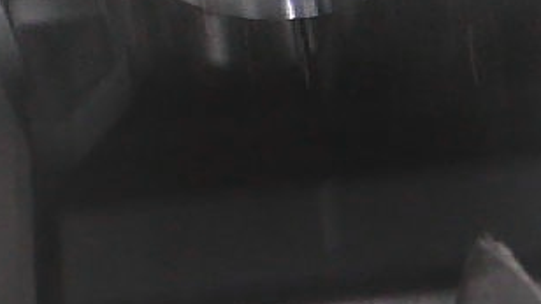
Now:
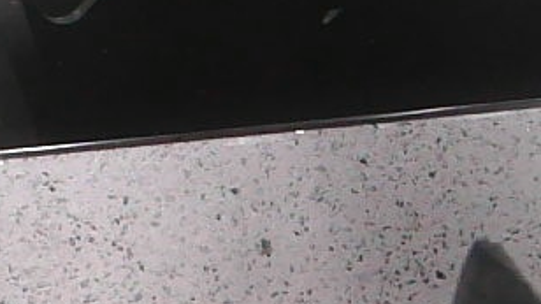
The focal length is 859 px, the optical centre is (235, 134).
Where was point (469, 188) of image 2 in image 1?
out of view
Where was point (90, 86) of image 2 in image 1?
[91, 261]
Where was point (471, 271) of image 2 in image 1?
on the gripper
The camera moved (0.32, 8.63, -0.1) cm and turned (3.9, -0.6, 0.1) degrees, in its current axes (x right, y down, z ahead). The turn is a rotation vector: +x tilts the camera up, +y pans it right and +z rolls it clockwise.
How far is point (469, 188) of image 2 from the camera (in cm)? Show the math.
Match in image 1: out of view, so can't triangulate
Depth ~ 30.3 cm
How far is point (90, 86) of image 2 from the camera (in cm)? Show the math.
Match in image 1: (91, 261)
Lens distortion: small
With the camera's turn undone = (91, 261) rotated by (-3.9, 0.6, -0.1) degrees = (99, 321)
Parallax in y = 321 - 86 = 235 px
Pixels from centre = 321 - 134 = 187 px
Depth = (focal length * move down - pixels from centre * move ahead) / parallax = (859 * 8.63 - 187 * (-0.1)) / 235 = (7413.17 - (-18.7)) / 235 = 7431.87 / 235 = 31.6 cm
